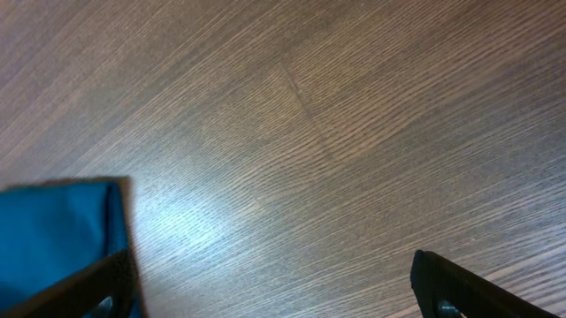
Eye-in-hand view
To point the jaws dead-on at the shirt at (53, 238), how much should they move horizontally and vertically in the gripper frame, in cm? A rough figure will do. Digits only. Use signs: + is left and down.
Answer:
[26, 15]
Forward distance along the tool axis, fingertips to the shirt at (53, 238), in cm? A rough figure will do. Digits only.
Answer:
18
